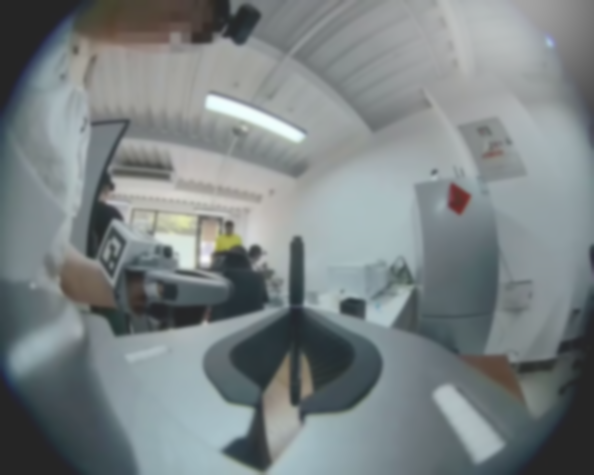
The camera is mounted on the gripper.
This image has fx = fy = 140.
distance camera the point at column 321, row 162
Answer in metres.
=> 2.28 meters.
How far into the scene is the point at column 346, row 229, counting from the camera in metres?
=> 1.86 meters.
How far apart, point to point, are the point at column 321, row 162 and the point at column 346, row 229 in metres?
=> 1.31 meters.
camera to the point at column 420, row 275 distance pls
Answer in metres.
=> 0.75 meters.
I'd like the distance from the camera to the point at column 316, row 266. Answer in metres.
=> 2.24 meters.
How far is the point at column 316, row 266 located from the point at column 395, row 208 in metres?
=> 1.42 meters.
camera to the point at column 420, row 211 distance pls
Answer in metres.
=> 0.70 meters.
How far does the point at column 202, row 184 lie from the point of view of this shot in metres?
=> 3.04 meters.
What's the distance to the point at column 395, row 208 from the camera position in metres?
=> 1.37 meters.
